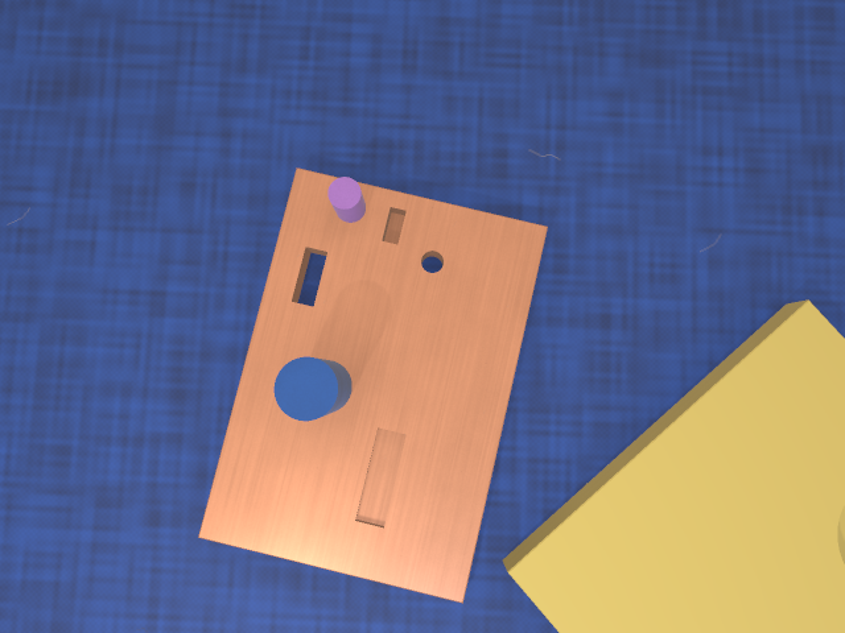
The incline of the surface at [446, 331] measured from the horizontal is 0 deg.
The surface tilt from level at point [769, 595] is 0 deg.
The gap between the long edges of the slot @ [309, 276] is 1 cm.
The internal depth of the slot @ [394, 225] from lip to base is 1 cm.
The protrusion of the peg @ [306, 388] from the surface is 5 cm.
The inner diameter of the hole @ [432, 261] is 1 cm.
